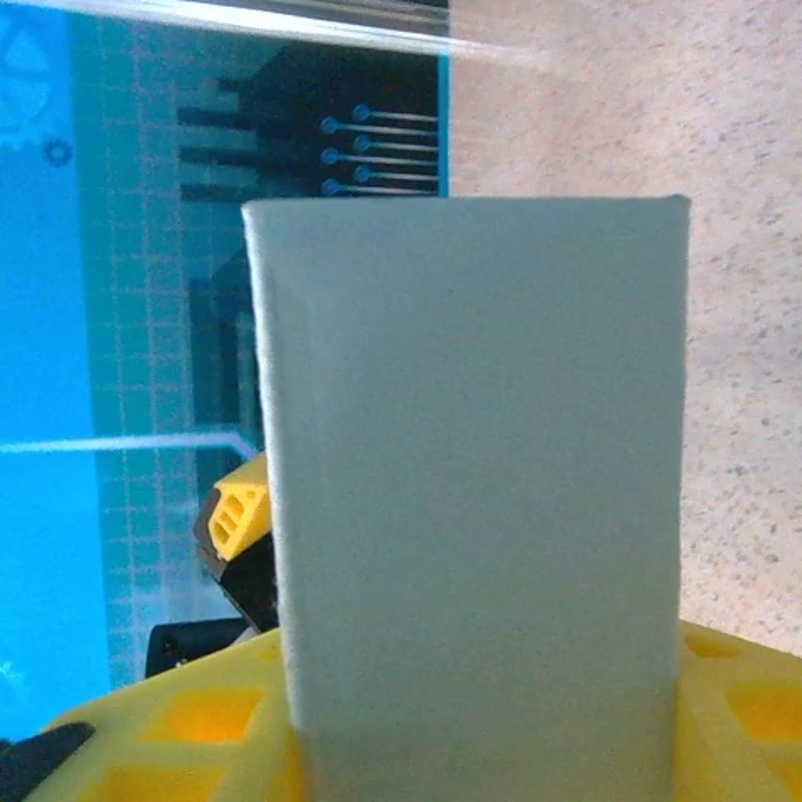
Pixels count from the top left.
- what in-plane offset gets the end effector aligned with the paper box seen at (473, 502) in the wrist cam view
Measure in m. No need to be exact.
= left by 0.00, up by 0.04
